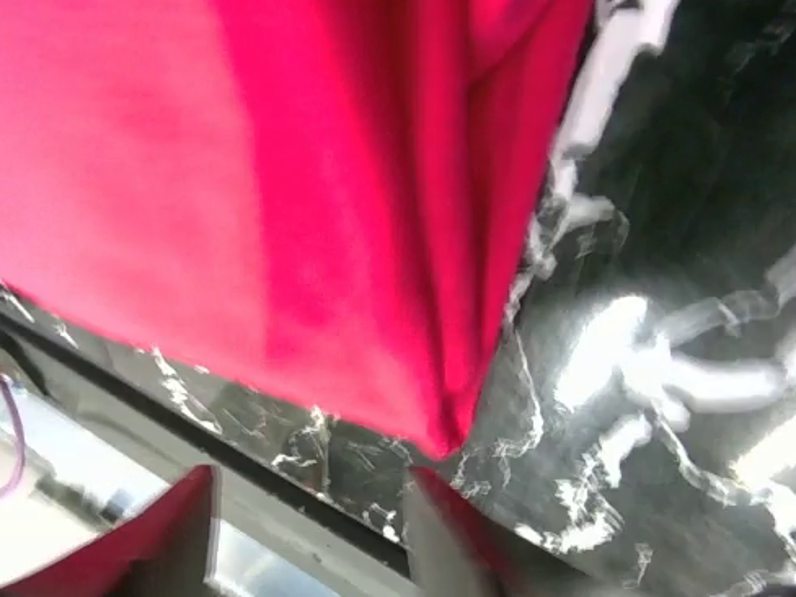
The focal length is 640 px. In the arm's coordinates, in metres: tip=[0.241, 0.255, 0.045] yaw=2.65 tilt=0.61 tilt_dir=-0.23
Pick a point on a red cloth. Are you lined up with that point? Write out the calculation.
Red cloth: at (276, 191)
Where the gripper would land if lowered vertically: (362, 407)
Error right in the picture ≈ -0.015 m
Error up in the picture ≈ 0.066 m
Picture right, in the arm's axes = (cos(yaw), sin(yaw)) = (cos(2.65), sin(2.65)) = (-0.882, 0.472)
Picture up, in the arm's axes = (-sin(yaw), cos(yaw)) = (-0.472, -0.882)
Move = error right * picture right + error up * picture up = -0.015 * (-0.882, 0.472) + 0.066 * (-0.472, -0.882) = (-0.018, -0.065) m
New position = tip + move = (0.241, 0.255) + (-0.018, -0.065) = (0.223, 0.190) m
Distance to move = sqrt((-0.018)^2 + (-0.065)^2) = 0.067 m
Lined up (within 0.02 m)? 0.067 >= 0.02, so no
